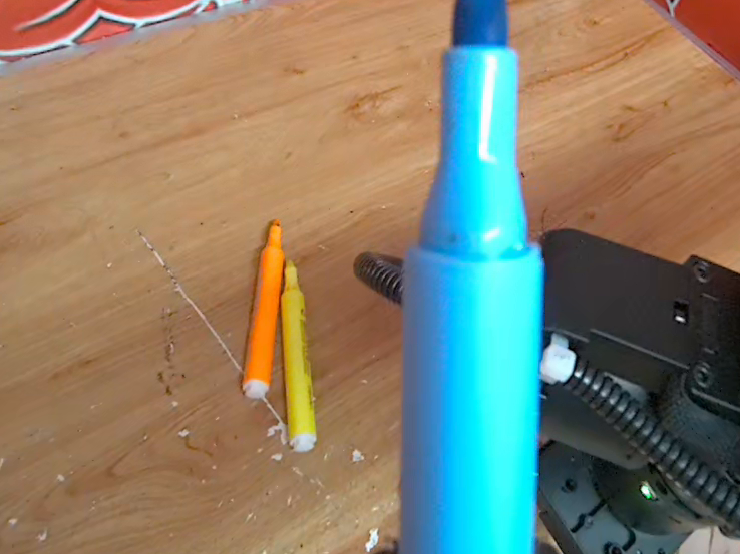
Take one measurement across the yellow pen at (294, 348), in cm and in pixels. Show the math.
Actual span ≈ 12.2 cm
Edges: (287, 259), (302, 451)
Span in pixels = √((302 − 287)² + (451 − 259)²) = 193 px
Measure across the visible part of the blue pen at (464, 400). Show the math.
Actual span ≈ 1.4 cm
Edges: (404, 399), (538, 402)
Span in pixels = √((538 − 404)² + (402 − 399)²) = 134 px
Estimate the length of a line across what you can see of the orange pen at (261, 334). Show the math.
Actual span ≈ 12.0 cm
Edges: (254, 397), (276, 221)
Span in pixels = √((276 − 254)² + (397 − 221)²) = 177 px
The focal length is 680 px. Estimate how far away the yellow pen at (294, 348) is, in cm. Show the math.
Distance from the camera = focal length × actual span ÷ span in pixels = 680 × 12.2 ÷ 193 = 43.0 cm
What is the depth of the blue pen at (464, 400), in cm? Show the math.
Distance from the camera = focal length × actual span ÷ span in pixels = 680 × 1.4 ÷ 134 = 7.1 cm
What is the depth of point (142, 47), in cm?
58.0
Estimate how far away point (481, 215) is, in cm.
6.8
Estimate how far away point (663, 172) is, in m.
0.590
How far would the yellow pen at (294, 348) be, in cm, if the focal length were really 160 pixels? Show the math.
Distance from the camera = focal length × actual span ÷ span in pixels = 160 × 12.2 ÷ 193 = 10.1 cm
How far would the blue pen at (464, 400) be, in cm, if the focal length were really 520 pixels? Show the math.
Distance from the camera = focal length × actual span ÷ span in pixels = 520 × 1.4 ÷ 134 = 5.4 cm
